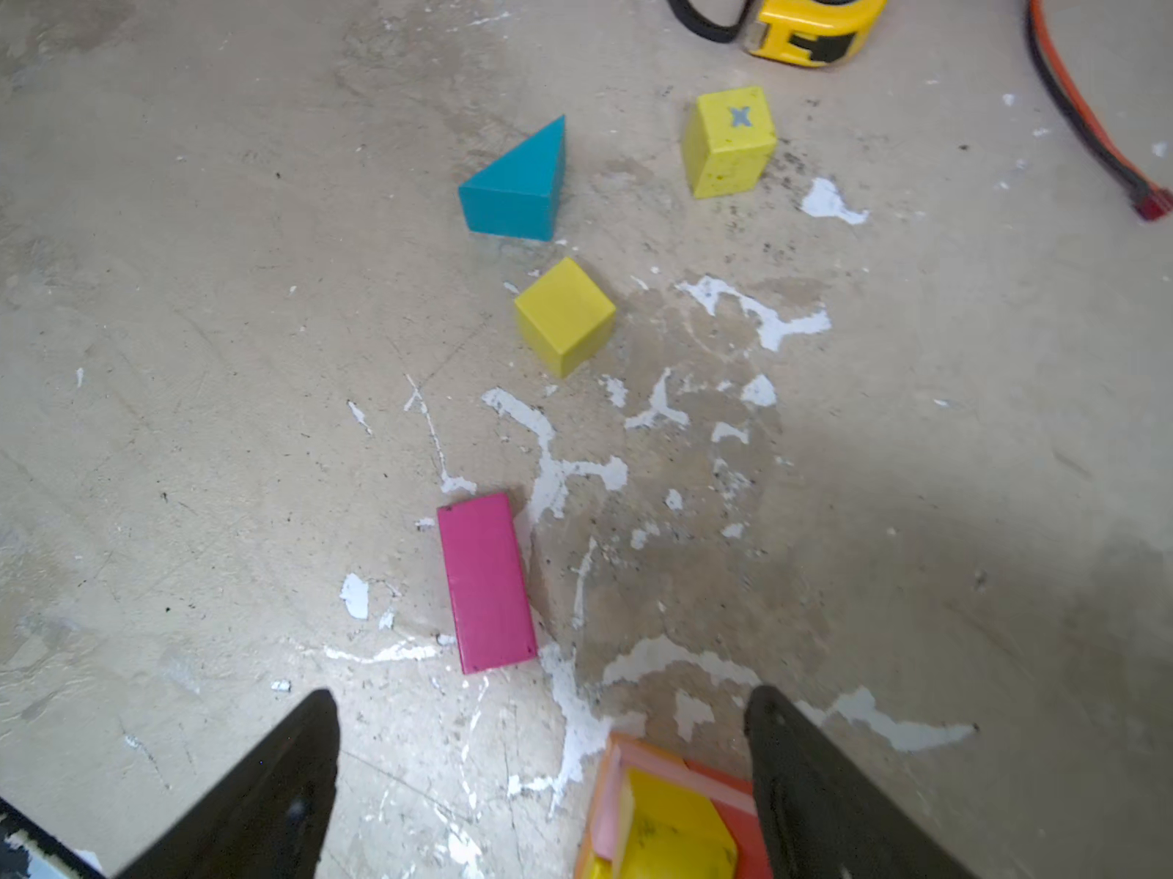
1. In comparison to the tower, how is the plain yellow cube at 565,316 placed relative to the camera: closer or farther?
farther
2. Taking the tape measure as reference, does the magenta brick at 487,583 lie to the right or left of it in the picture?
left
3. Please state how far the teal wedge at 516,187 has to travel left/right, up/down and forward/back, in directions relative to the camera, to get to the magenta brick at 487,583. Use metres. Count right and down and forward as positive.
(-0.010, +0.152, -0.018)
4. To get to the X-marked yellow cube at 729,141 in this view, which way must the magenta brick at 487,583 slide, left or right?
right
